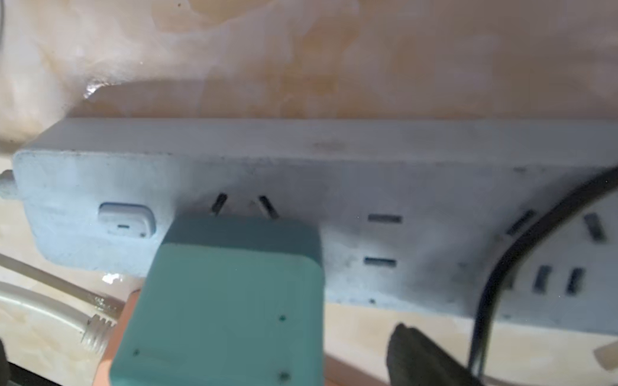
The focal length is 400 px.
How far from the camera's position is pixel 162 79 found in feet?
0.393

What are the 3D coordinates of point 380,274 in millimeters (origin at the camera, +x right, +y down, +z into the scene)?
(17, 20, 120)

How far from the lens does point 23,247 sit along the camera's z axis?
0.158 m

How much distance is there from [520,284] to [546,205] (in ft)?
0.070

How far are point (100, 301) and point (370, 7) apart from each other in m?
0.157

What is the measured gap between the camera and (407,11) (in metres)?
0.112

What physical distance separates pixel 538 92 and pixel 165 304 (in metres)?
0.109

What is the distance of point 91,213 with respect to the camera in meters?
0.114

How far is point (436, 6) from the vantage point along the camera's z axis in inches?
4.41

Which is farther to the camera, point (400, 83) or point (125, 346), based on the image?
point (400, 83)

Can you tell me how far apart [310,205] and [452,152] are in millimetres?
35

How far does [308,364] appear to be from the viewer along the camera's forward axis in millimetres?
80

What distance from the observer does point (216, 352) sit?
0.257ft

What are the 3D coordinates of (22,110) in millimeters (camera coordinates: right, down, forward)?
(-106, -27, 125)

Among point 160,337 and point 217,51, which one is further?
point 217,51

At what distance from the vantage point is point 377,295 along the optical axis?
12.3 centimetres

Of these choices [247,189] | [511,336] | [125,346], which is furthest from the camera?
[511,336]

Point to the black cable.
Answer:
(488, 312)
